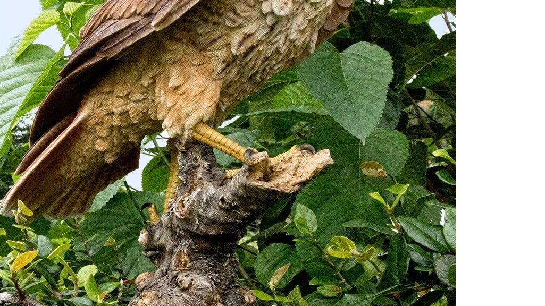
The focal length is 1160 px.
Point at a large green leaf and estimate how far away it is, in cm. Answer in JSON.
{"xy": [349, 180], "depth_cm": 104.3}
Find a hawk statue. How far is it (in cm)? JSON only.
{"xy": [195, 27], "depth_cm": 94.7}
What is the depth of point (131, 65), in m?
0.972
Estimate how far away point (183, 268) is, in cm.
94.2
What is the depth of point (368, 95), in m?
0.981
